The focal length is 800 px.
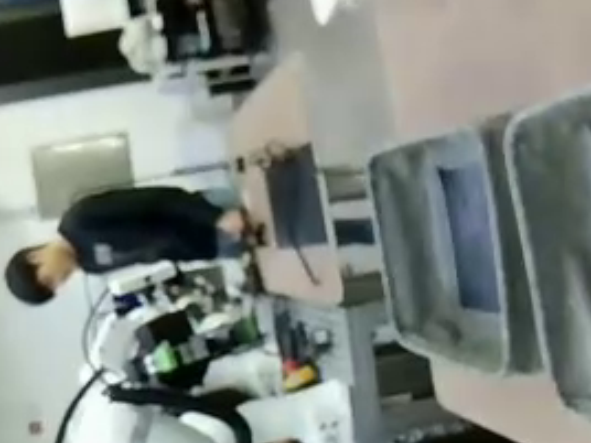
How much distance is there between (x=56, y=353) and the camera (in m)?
5.686

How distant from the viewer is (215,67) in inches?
208.57

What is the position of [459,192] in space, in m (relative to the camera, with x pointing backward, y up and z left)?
(-0.876, 0.033, -0.181)

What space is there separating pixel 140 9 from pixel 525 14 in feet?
16.311

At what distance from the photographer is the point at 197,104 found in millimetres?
6224

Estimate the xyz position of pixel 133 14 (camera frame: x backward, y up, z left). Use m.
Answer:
(-5.319, 1.423, 1.057)

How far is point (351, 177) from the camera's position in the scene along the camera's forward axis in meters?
1.936

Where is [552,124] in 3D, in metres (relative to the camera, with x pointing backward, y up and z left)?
(-0.575, 0.072, -0.190)

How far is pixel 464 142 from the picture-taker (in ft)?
2.723

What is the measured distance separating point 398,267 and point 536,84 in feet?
1.030

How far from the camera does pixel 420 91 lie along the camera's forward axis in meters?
0.951

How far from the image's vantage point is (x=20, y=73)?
231.46 inches

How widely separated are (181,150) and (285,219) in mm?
4056

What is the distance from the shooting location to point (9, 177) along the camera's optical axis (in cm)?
579.2

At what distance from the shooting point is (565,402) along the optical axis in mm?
571
